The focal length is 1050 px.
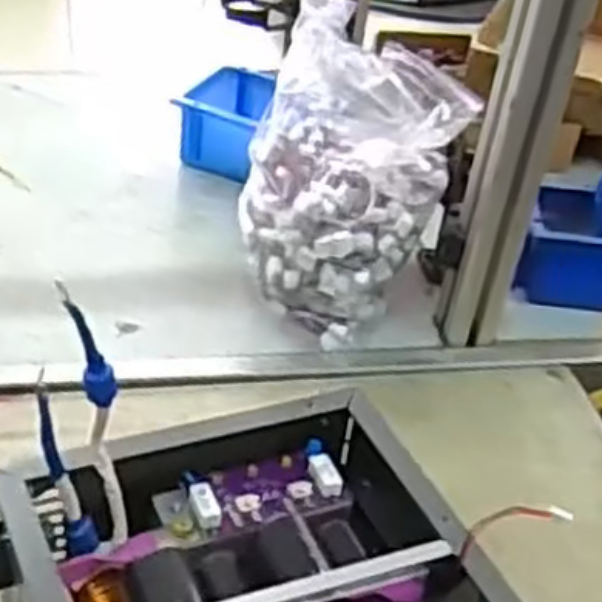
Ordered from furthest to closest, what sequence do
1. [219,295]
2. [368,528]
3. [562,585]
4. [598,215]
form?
[598,215] > [219,295] > [562,585] > [368,528]

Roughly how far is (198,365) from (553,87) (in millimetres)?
327

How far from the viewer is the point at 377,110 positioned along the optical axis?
83.4cm

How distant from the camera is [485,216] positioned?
0.793 m

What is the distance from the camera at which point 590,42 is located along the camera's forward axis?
3.991 feet

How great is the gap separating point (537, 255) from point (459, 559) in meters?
0.437

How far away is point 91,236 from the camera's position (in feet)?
3.010

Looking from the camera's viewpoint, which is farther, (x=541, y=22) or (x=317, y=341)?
(x=317, y=341)

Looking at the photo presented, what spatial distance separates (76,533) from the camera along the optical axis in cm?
51.0

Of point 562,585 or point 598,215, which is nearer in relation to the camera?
point 562,585

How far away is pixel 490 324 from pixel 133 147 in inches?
24.32

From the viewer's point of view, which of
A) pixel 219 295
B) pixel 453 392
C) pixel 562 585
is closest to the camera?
pixel 562 585

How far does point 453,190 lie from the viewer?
0.835 m

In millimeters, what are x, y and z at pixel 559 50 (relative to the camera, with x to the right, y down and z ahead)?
(170, -166, 712)

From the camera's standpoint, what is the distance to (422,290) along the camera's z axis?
2.939 feet

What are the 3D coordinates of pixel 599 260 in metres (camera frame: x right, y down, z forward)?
(0.243, -0.034, 0.889)

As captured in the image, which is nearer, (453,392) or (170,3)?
(453,392)

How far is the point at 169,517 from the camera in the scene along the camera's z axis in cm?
53.7

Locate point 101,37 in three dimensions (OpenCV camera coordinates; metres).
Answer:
(-0.289, -0.381, 1.503)

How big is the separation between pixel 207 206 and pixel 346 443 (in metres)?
0.429

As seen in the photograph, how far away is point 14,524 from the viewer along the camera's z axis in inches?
19.30

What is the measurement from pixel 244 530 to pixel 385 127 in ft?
1.316

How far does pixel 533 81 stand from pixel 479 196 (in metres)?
0.100
